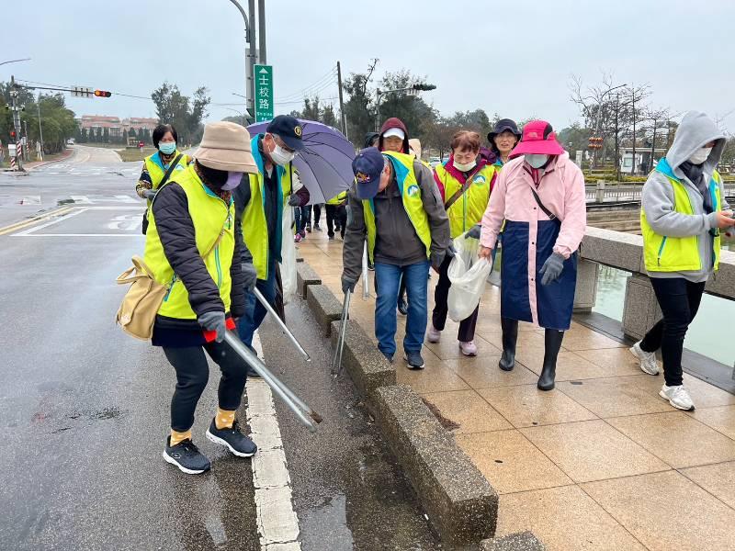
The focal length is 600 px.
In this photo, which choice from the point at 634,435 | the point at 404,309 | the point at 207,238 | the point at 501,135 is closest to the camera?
the point at 207,238

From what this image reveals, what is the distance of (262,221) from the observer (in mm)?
3871

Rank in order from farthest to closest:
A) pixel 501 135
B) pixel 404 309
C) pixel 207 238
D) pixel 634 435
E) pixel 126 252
pixel 126 252, pixel 404 309, pixel 501 135, pixel 634 435, pixel 207 238

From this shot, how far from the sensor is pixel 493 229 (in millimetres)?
4367

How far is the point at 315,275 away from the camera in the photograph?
7.16m

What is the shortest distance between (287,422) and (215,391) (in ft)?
2.56

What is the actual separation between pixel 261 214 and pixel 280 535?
2.00 metres

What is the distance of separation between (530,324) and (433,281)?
1.98 metres

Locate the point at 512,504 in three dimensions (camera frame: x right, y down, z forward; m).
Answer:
(0.68, 1.07, 2.79)

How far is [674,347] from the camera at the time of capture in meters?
3.83

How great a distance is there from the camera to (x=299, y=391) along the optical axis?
4.24 meters

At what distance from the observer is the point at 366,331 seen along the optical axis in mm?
5516

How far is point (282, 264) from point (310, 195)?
0.59 meters

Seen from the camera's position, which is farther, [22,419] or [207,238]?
[22,419]

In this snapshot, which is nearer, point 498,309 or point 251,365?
point 251,365

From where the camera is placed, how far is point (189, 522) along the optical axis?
105 inches

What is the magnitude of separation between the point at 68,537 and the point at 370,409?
6.11 feet

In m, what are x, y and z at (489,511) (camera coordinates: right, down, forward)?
(0.51, 1.00, 2.51)

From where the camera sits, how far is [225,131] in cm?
278

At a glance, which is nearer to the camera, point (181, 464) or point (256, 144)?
point (181, 464)

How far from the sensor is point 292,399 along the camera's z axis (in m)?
2.93

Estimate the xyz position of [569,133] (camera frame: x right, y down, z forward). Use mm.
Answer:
(24534, -17269, 72500)

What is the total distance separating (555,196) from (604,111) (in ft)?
158
